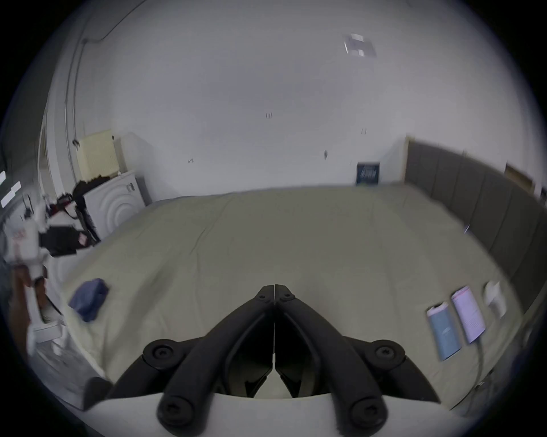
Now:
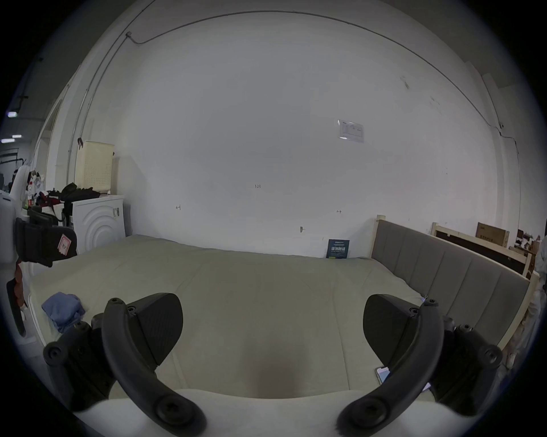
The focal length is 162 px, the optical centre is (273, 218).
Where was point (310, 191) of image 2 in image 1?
[328, 113]
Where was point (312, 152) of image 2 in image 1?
[322, 72]
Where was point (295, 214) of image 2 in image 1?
[316, 140]
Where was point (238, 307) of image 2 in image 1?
[268, 244]
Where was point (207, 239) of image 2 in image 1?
[227, 184]
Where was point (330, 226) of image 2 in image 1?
[356, 149]
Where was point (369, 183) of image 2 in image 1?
[392, 101]
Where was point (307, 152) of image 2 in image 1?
[316, 72]
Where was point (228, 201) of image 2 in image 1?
[241, 139]
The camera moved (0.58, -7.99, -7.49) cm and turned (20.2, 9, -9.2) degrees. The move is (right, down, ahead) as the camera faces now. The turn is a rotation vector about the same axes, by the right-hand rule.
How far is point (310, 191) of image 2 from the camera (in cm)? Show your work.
In image 1: (328, 113)
Lens distortion: too large to triangulate
Depth ≈ 112.8 cm
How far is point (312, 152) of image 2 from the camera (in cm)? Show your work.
In image 1: (322, 72)
Lens distortion: too large to triangulate
Depth ≈ 108.4 cm
